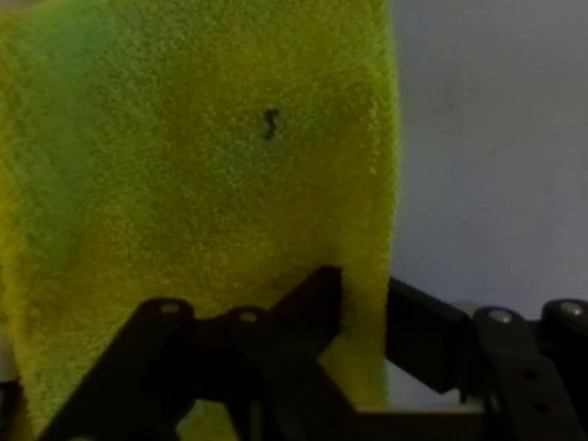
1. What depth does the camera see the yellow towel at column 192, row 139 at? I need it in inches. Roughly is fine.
about 6 in
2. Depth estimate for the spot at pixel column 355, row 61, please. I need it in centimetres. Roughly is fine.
about 14 cm
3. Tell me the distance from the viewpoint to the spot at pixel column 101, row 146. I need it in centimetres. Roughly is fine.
about 15 cm
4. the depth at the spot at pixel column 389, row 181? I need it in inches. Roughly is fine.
about 6 in
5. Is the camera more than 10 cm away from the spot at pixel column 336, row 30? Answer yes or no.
yes
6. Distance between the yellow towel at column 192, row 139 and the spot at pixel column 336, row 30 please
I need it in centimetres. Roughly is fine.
about 5 cm
